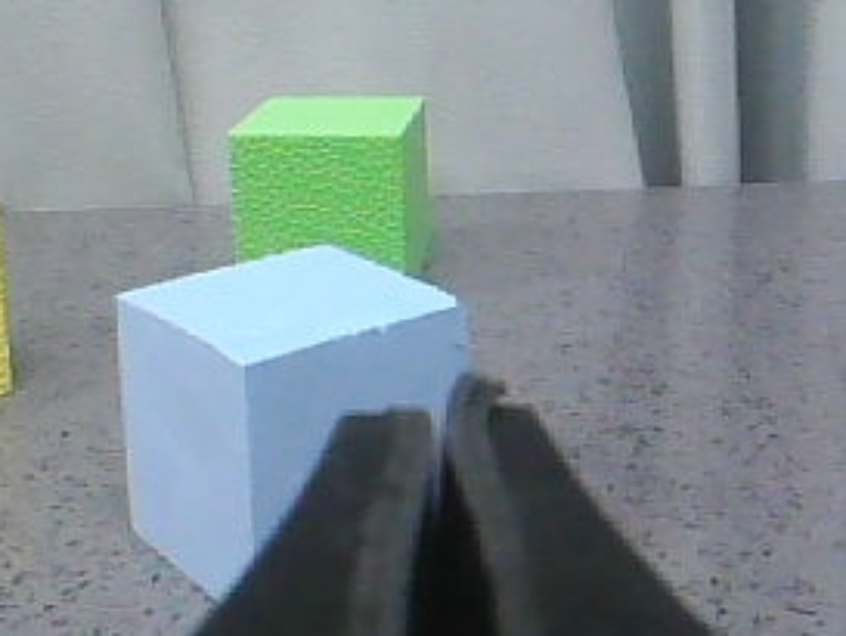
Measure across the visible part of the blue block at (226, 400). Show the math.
Real span ≈ 7.9 cm
Endpoints: (128, 480), (389, 270)
Span in pixels = √((389 − 128)² + (480 − 270)²) = 335 px
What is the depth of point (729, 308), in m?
0.511
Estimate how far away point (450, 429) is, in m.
0.117
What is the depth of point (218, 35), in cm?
65.3
